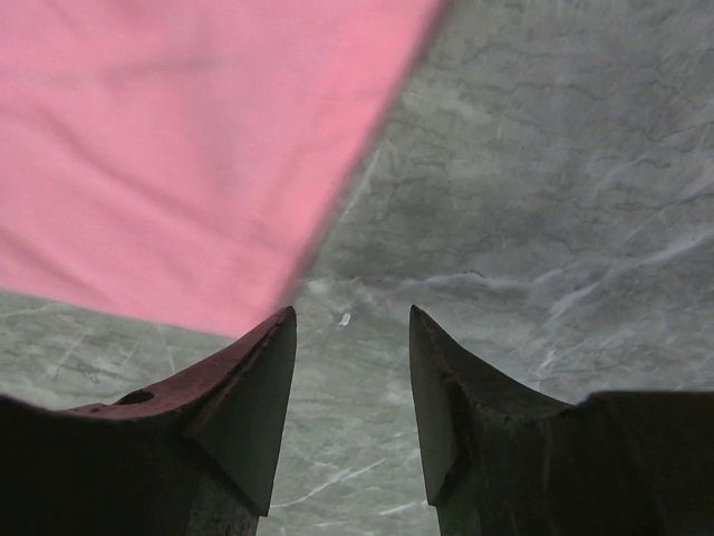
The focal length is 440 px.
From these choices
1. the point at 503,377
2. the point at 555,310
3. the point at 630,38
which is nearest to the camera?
the point at 503,377

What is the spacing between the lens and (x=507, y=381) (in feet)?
0.286

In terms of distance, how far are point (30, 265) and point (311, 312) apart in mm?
118

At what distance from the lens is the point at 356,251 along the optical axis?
16.7 cm

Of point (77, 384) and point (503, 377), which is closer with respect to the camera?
point (503, 377)

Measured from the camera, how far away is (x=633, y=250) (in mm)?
161

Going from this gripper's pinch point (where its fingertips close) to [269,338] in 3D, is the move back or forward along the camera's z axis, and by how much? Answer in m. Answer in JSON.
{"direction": "back", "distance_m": 0.035}

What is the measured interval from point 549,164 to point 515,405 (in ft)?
0.330

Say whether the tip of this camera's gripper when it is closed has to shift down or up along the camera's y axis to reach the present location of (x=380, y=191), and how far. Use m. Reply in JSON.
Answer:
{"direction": "up", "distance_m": 0.044}

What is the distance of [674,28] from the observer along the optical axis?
0.122 meters

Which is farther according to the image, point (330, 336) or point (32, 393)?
point (32, 393)

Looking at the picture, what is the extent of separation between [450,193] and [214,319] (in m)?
0.113

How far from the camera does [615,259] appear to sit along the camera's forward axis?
163 mm

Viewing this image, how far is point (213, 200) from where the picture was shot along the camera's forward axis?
0.159 metres

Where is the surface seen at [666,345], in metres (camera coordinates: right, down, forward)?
(0.128, 0.034, 0.185)

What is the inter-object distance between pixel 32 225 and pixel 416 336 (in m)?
0.154

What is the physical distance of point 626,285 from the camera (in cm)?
16.9

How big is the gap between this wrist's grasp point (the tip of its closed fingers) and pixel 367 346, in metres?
0.048

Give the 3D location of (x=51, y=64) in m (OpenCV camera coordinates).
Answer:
(-0.098, -0.063, 0.136)

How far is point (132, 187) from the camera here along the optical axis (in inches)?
6.21

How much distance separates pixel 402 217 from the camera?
159mm

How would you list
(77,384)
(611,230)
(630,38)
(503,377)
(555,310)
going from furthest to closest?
(77,384) → (555,310) → (611,230) → (630,38) → (503,377)

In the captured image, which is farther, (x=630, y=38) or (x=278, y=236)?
(x=278, y=236)

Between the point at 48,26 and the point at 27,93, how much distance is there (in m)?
0.025

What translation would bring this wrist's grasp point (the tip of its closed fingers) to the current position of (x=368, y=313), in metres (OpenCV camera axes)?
(0.007, 0.001, 0.034)

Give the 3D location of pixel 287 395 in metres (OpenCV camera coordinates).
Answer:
(-0.025, 0.041, 0.137)

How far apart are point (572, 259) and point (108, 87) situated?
0.562 ft
